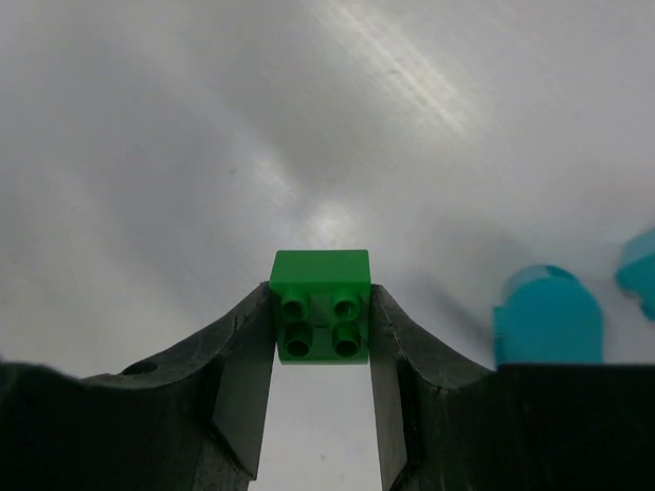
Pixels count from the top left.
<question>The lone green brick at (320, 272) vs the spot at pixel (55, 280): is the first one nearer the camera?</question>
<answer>Yes</answer>
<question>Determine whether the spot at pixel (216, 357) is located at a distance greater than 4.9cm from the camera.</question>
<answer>Yes</answer>
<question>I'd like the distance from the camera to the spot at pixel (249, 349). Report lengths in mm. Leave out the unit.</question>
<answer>100</answer>
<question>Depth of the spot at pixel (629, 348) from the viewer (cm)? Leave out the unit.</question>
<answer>18.9</answer>
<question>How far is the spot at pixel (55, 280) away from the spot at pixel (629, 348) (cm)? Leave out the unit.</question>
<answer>37.9</answer>
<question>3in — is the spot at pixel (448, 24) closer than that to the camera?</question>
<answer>No</answer>
